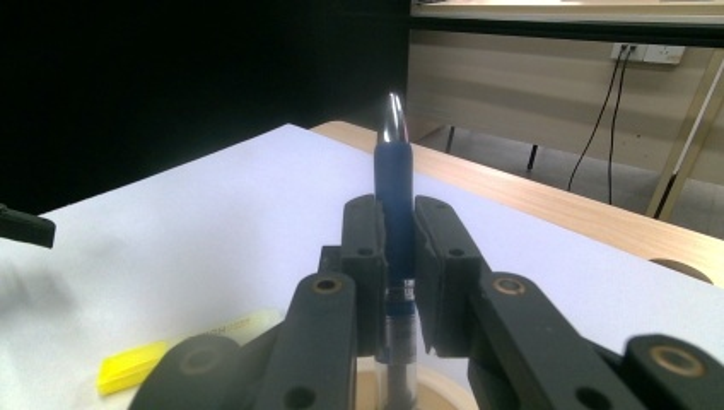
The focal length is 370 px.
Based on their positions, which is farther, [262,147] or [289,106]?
[289,106]

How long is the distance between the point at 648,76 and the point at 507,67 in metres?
0.455

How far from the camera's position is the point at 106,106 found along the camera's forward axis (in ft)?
2.464

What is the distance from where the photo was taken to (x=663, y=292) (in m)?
0.275

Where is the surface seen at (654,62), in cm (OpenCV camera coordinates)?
(88.4, -42.8, 111.0)

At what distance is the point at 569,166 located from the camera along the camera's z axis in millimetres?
1701

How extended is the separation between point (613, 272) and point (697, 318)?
0.184 ft

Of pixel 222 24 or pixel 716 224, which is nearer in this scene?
pixel 222 24

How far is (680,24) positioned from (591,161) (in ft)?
3.131

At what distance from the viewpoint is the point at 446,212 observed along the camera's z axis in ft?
0.304

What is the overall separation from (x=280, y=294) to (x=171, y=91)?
71.5cm

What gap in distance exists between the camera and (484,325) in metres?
0.067

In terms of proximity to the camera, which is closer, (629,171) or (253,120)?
(253,120)

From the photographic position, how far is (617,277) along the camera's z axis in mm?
291

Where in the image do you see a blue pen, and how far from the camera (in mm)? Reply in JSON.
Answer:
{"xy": [393, 192], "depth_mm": 93}

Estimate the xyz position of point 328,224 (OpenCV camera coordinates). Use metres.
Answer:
(-0.034, 0.021, 0.383)

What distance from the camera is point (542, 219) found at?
0.398 meters

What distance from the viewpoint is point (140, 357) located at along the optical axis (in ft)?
0.804
